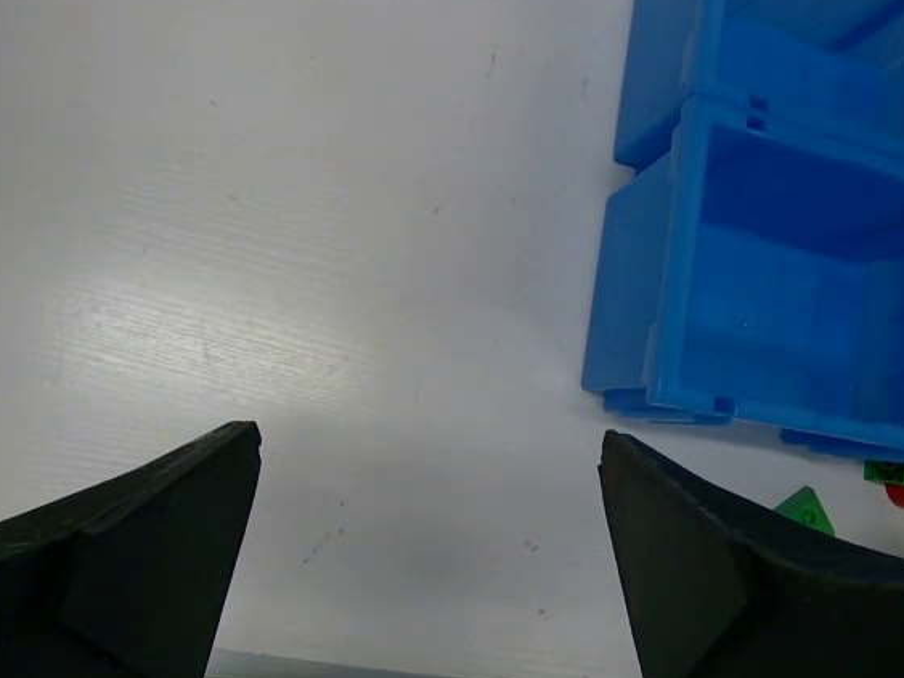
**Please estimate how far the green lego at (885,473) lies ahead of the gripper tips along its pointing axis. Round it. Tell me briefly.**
The approach depth from the fingertips to the green lego at (885,473) is about 14 centimeters.

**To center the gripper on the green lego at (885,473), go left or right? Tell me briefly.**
The green lego at (885,473) is positioned to the gripper's right.

